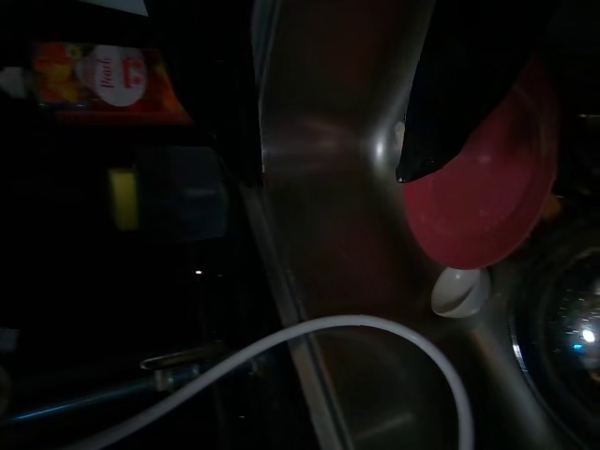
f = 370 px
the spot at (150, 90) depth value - 18.2 inches
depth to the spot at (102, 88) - 17.4 inches
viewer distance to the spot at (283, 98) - 17.3 inches
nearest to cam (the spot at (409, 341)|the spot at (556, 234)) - the spot at (556, 234)
